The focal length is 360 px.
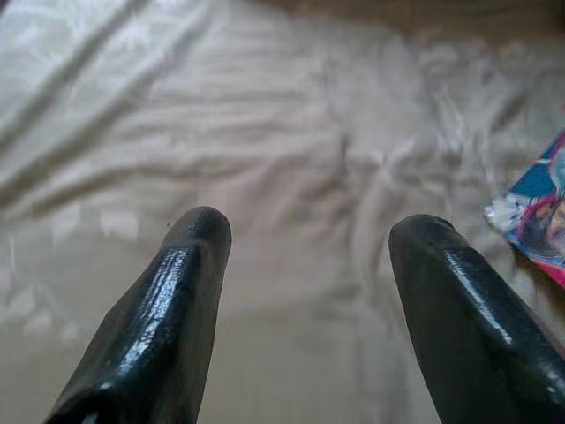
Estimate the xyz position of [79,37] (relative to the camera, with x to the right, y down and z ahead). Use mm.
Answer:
(-247, -210, 433)

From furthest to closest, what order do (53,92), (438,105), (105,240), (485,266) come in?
(438,105)
(53,92)
(105,240)
(485,266)

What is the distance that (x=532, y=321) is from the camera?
5.8 cm

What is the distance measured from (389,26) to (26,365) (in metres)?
0.578

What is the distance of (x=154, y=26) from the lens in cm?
46.7

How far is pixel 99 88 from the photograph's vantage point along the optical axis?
0.380 meters

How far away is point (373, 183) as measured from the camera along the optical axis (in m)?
0.334

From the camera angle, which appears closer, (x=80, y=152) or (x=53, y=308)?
(x=53, y=308)

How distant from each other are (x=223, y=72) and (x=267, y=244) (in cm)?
24.1

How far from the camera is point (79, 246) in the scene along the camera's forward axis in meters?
0.270

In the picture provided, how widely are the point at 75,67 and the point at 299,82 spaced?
0.253 metres

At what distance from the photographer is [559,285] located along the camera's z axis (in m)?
0.284

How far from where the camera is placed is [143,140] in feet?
1.119

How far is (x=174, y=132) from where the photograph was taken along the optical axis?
352mm

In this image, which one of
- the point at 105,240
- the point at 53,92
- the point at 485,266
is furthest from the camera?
the point at 53,92

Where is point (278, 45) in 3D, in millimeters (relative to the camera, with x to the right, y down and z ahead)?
(-5, -217, 470)

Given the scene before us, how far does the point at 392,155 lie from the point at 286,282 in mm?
177

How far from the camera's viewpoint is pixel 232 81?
413mm

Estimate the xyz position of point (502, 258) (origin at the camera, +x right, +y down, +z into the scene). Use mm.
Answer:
(184, 40, 294)

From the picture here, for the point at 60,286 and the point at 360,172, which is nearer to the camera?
the point at 60,286

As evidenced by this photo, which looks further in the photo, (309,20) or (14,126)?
(309,20)

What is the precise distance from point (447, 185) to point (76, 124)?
361 mm

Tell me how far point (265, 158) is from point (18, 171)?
0.212 m
